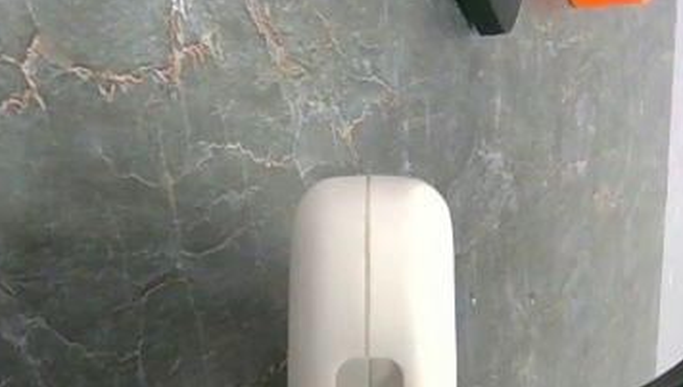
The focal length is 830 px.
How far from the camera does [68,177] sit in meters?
0.127

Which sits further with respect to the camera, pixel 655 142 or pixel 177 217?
pixel 655 142

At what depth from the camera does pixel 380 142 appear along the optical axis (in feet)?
0.710

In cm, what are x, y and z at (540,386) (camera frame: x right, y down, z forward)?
(8.8, 8.5, 35.4)

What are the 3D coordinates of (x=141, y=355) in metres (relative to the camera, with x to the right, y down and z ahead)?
(-0.034, 0.027, 0.139)

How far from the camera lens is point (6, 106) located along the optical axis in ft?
0.387

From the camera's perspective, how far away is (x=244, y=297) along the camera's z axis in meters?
0.165

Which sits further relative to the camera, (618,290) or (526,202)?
(618,290)

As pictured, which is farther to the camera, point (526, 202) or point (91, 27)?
point (526, 202)

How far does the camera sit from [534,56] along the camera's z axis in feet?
1.098

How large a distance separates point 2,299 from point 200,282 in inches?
1.67

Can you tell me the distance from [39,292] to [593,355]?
1.282ft

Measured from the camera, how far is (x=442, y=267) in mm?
82

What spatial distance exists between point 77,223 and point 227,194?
3.7cm

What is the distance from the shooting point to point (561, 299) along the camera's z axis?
15.19 inches

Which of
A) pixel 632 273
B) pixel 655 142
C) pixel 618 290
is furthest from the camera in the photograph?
pixel 655 142

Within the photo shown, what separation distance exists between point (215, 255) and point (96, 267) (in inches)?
1.19

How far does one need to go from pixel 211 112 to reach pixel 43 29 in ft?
0.127

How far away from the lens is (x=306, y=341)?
0.079 meters

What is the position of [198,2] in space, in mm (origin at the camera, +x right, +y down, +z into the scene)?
(-25, -33, 153)

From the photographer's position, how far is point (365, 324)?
0.079 metres

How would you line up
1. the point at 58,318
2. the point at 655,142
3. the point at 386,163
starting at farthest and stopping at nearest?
1. the point at 655,142
2. the point at 386,163
3. the point at 58,318

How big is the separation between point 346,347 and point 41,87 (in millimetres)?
69
